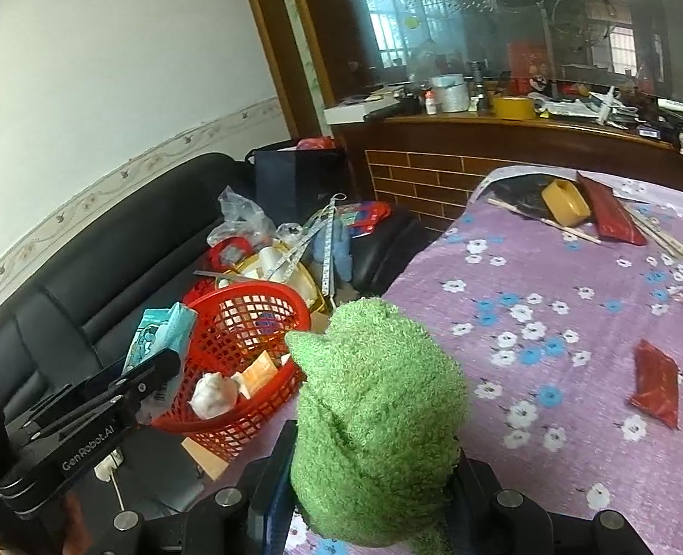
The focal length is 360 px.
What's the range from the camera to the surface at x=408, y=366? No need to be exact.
9 centimeters
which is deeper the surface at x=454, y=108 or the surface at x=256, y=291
the surface at x=454, y=108
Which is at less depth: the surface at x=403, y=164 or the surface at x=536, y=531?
the surface at x=536, y=531
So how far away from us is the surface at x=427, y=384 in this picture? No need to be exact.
9 centimeters
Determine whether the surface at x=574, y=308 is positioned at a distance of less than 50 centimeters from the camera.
yep
